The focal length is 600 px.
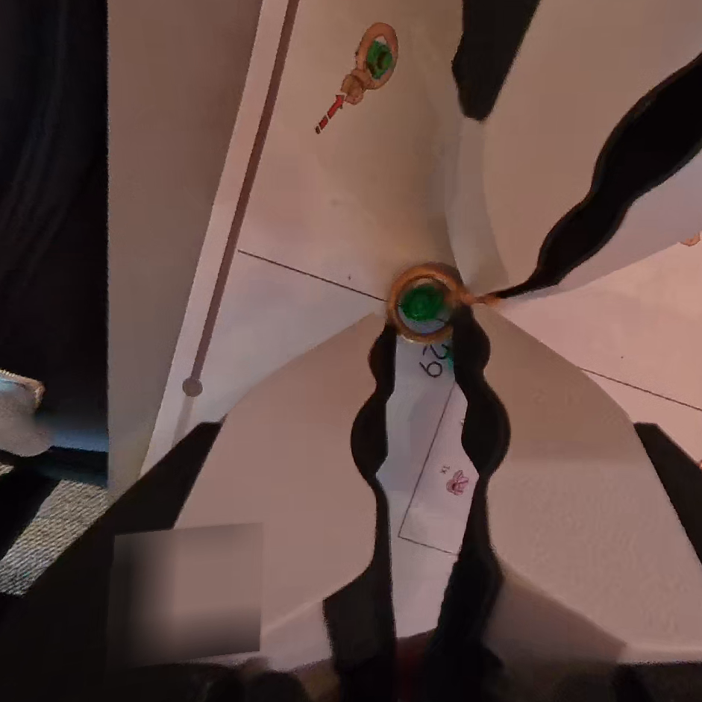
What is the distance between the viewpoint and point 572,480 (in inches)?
3.13

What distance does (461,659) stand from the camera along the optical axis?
0.532 ft

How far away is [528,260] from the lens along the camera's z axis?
4.51 inches

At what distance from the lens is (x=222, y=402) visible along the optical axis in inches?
6.30

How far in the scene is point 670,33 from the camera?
0.08 metres

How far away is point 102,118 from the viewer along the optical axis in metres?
0.28

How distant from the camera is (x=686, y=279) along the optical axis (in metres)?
0.14
